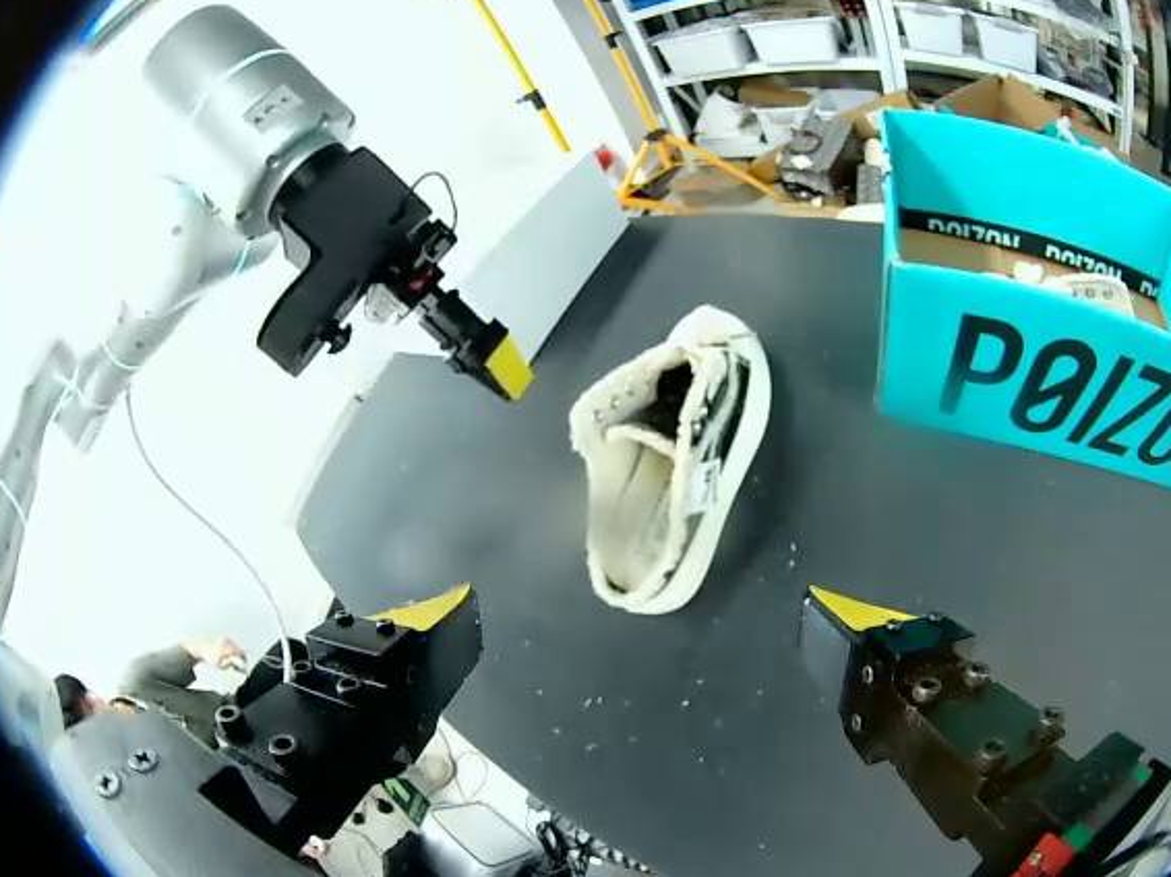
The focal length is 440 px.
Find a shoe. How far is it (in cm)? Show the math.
Location: (667, 402)
Opposite edges: (569, 418), (738, 487)
Size in pixels = sqrt((738 - 569)^2 + (487 - 418)^2) = 183 px
Real size: about 13.2 cm
Depth = focal length * real size / size in pixels = 440 * 13.2 / 183 = 31.7 cm
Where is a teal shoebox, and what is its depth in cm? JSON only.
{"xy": [969, 209], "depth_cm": 32.9}
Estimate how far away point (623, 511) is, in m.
0.317
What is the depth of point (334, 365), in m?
1.258
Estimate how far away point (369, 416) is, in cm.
63.0
